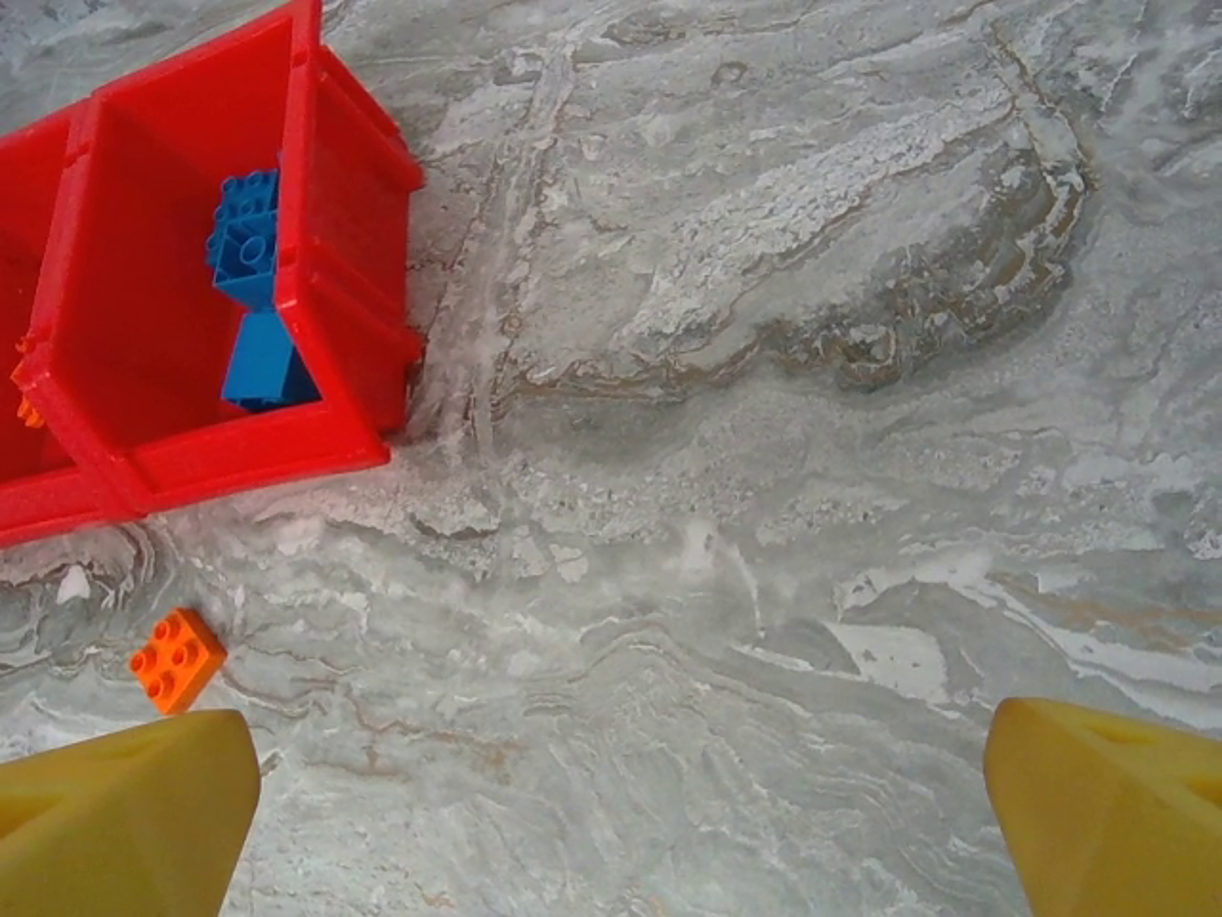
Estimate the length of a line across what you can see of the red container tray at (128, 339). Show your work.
Real size ≈ 18.3 cm
Edges: (207, 43), (212, 494)
Size in pixels = √((212 - 207)² + (494 - 43)²) = 451 px
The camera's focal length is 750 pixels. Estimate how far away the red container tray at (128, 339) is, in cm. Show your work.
Distance = focal length · real size / size in pixels = 750 · 18.3 / 451 = 30.4 cm
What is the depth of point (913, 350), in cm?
24.4
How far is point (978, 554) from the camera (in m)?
0.220
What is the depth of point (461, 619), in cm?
27.3
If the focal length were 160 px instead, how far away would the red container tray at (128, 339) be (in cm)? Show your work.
Distance = focal length · real size / size in pixels = 160 · 18.3 / 451 = 6.5 cm
